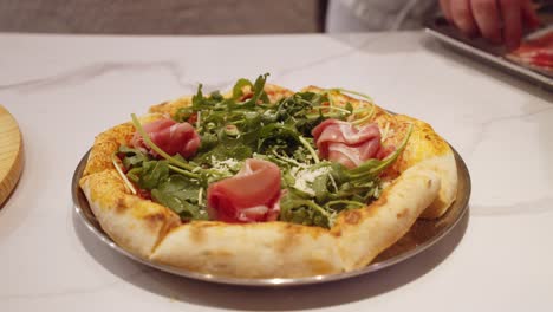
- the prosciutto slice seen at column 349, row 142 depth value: 81.6 cm
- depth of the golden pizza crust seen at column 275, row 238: 71.4 cm
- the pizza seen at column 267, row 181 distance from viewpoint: 75.9 cm
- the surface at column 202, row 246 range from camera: 71.6 cm
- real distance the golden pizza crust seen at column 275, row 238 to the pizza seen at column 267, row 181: 6.0 cm
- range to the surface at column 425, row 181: 76.3 cm
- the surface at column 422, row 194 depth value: 76.0 cm
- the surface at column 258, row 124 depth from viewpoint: 86.8 cm
